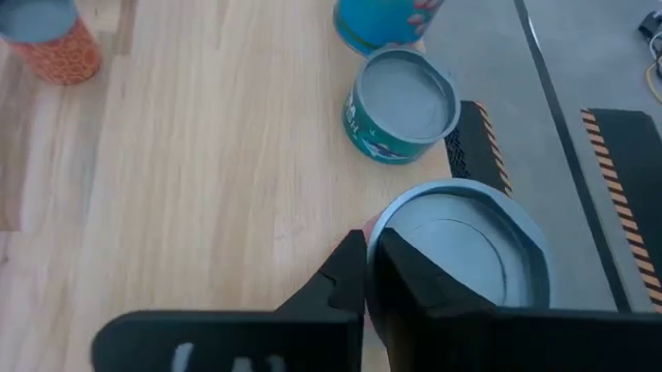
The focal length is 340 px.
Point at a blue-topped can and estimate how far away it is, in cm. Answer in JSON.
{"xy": [378, 24], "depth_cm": 21.0}
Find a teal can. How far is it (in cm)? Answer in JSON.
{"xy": [400, 109], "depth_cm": 19.1}
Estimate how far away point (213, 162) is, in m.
0.184
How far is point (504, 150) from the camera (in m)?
1.452
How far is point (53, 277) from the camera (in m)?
0.271
